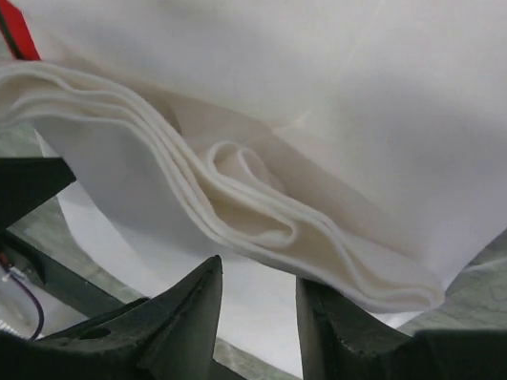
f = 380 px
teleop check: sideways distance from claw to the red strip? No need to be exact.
left 0.10 m

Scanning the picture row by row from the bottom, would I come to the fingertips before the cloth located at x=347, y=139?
yes

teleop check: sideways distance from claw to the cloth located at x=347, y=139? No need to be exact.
right 0.03 m

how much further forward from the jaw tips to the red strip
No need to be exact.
0.08 m

